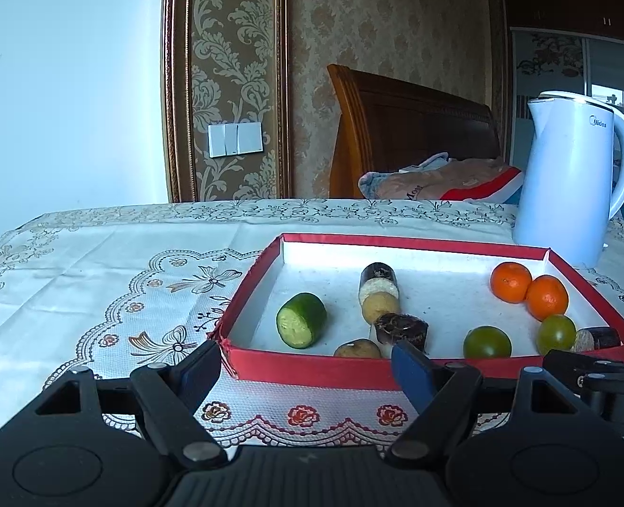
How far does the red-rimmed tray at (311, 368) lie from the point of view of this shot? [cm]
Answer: 20.7 centimeters
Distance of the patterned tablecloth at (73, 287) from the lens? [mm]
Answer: 333 millimeters
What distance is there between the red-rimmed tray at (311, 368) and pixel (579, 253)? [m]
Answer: 0.419 meters
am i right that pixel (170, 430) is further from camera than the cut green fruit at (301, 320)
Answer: no
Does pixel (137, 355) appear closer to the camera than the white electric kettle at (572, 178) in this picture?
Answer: yes
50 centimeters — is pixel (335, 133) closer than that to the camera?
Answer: no
